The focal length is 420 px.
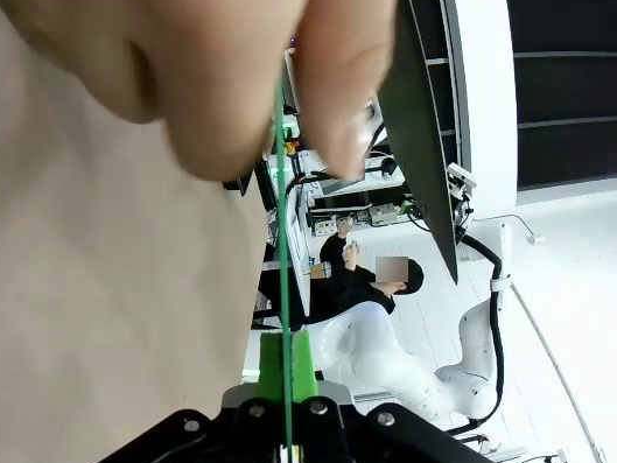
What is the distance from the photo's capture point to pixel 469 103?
4.515 metres

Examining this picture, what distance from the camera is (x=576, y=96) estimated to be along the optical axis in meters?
4.387

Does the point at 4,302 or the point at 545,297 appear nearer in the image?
the point at 4,302

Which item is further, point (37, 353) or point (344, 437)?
point (37, 353)

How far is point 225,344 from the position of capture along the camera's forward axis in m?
0.556

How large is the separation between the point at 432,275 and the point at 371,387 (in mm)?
4087

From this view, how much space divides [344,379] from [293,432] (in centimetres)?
83.9

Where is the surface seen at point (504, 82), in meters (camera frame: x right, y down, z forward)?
(2.287, -1.739, 4.364)

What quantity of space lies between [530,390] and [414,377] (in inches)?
115.92

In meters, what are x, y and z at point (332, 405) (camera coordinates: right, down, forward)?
(0.007, 0.047, 0.107)

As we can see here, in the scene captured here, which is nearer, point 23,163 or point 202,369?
point 23,163

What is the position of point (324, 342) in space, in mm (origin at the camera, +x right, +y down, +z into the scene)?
(38, 249, 929)

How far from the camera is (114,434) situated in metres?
0.268

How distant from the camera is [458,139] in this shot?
189.14 inches

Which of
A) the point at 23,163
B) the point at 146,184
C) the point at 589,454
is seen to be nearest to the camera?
the point at 23,163

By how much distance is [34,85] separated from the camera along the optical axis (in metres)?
0.241

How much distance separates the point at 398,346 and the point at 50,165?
2.619ft

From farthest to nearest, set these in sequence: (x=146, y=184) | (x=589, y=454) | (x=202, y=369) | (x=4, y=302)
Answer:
(x=589, y=454)
(x=202, y=369)
(x=146, y=184)
(x=4, y=302)

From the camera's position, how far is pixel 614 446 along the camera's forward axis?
2.398 metres

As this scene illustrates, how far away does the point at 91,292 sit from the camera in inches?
11.16

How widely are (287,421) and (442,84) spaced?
199.07 inches

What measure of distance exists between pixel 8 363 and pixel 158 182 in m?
0.276

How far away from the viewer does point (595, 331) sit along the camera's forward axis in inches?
132.27
